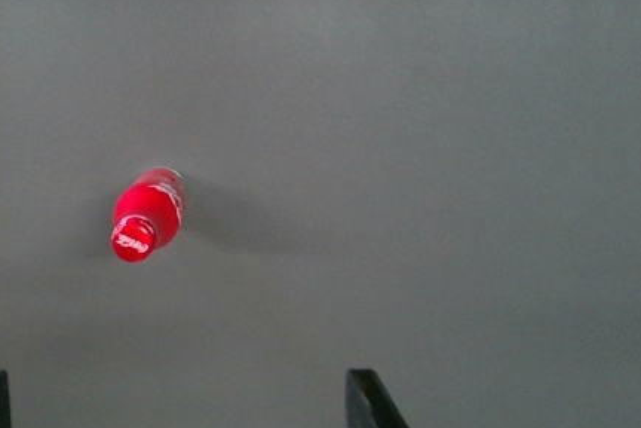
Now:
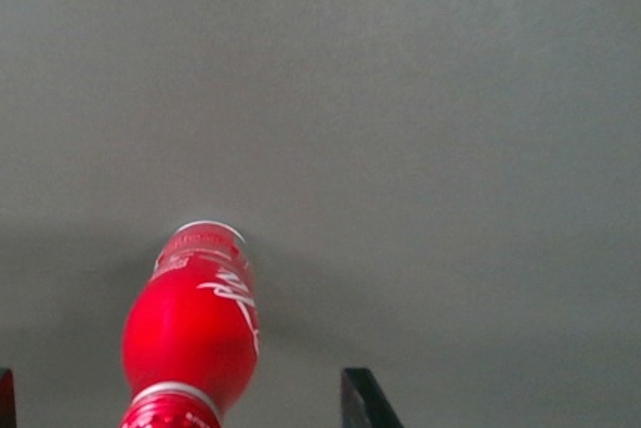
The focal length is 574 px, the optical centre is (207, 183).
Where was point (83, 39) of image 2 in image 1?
[82, 64]
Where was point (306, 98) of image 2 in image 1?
[213, 93]
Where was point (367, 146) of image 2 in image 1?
[250, 120]
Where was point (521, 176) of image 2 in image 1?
[340, 134]
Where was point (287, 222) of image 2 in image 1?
[206, 166]
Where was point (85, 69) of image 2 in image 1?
[84, 81]
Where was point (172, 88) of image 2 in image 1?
[136, 90]
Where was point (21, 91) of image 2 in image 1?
[47, 95]
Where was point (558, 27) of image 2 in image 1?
[355, 47]
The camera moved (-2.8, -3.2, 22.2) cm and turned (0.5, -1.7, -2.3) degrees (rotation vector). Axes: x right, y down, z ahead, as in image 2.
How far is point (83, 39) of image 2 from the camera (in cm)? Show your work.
Same point in image 1: (82, 64)
Lens distortion: small
Without the rotation = (82, 64) rotated by (-0.5, 1.7, 2.3) degrees = (105, 65)
Parallax in y = 65 - 39 = 26 px
Pixels from centre = 65 - 183 = -118 px
Depth = (focal length × move down - pixels from centre × move ahead) / parallax = (574 × (-3.2) - (-118) × 22.2) / 26 = (-1836.8 - (-2619.6)) / 26 = 782.8 / 26 = 30.1 cm
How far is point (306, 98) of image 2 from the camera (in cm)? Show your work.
Same point in image 1: (213, 93)
Lens distortion: small
Without the rotation = (213, 93) rotated by (-0.5, 1.7, 2.3) degrees = (234, 99)
Parallax in x = 234 - 306 = -72 px
Pixels from centre = 234 - 207 = 27 px
Depth = (focal length × move right - pixels from centre × move ahead) / parallax = (574 × (-2.8) - 27 × 22.2) / (-72) = (-1607.2 - 599.4) / (-72) = -2206.6 / (-72) = 30.6 cm
